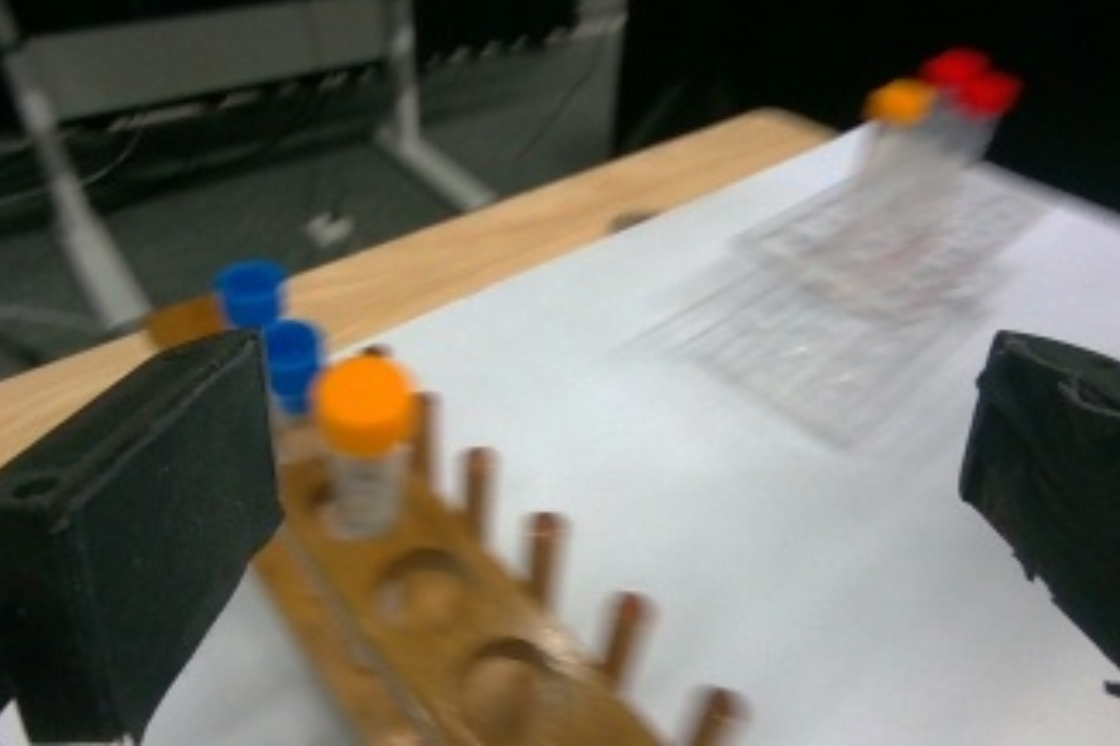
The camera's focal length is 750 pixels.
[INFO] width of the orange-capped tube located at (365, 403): 1.7 cm
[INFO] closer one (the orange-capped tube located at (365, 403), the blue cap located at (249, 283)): the orange-capped tube
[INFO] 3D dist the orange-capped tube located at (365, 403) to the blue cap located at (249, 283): 6.1 cm
